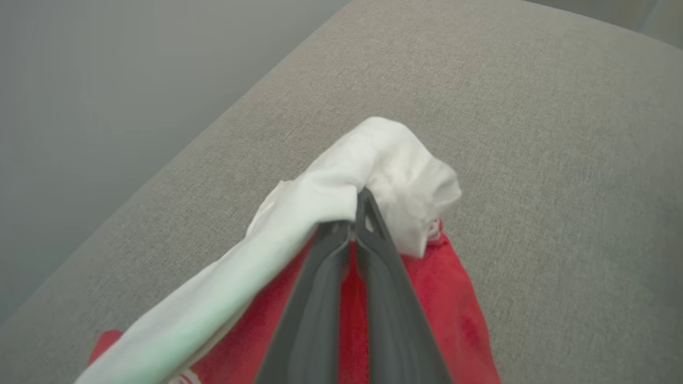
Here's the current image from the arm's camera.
### Quick one: the spot at pixel (492,253) or the spot at pixel (192,204), which is farther out from the camera?
The spot at pixel (192,204).

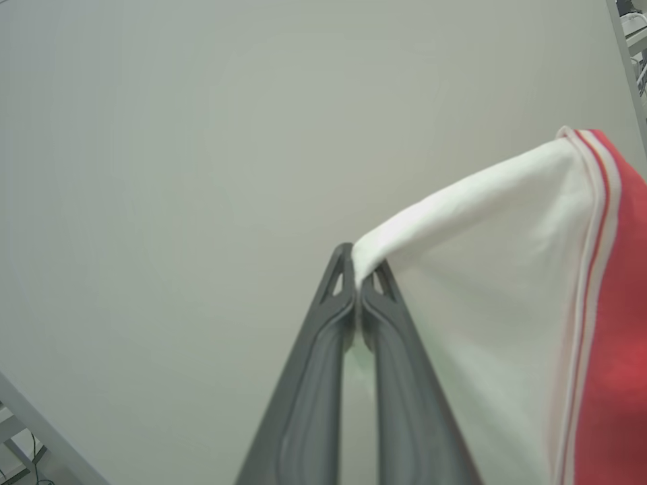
### Quick one: the spot at pixel (40,54) or the spot at pixel (476,17), which is farther out from the camera?
The spot at pixel (476,17).

